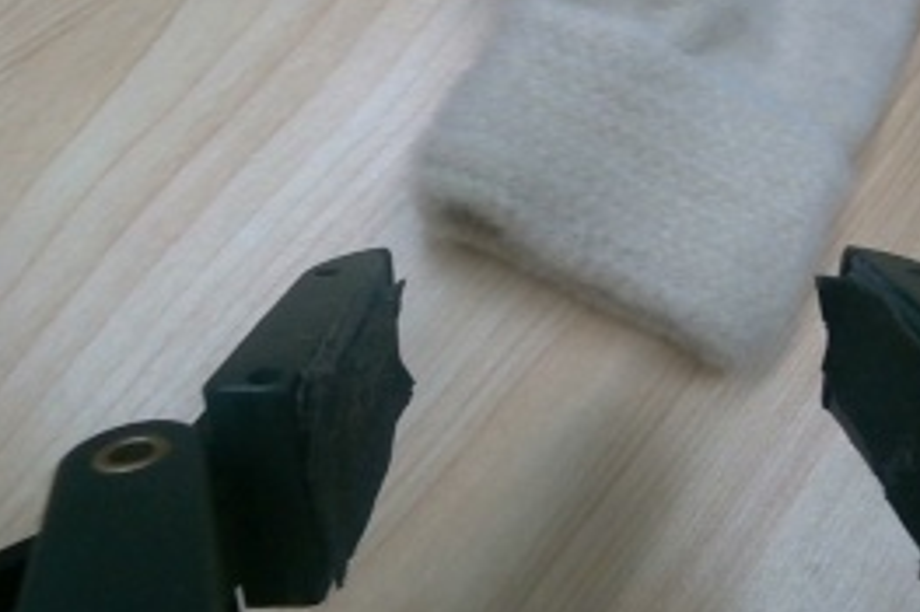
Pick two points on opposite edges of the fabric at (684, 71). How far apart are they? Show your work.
Actual size ≈ 7.7 cm
Opposite edges: (513, 2), (860, 142)
Size in the image = sqrt((860 - 513)^2 + (142 - 2)^2) = 374 px
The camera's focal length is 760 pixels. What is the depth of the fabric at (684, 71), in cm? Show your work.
Depth = focal length * actual size / size in the image = 760 * 7.7 / 374 = 15.6 cm
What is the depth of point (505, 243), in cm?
13.8
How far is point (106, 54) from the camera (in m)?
0.161
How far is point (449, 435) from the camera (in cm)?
14.0
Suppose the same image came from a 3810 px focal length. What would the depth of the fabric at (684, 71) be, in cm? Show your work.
Depth = focal length * actual size / size in the image = 3810 * 7.7 / 374 = 78.4 cm
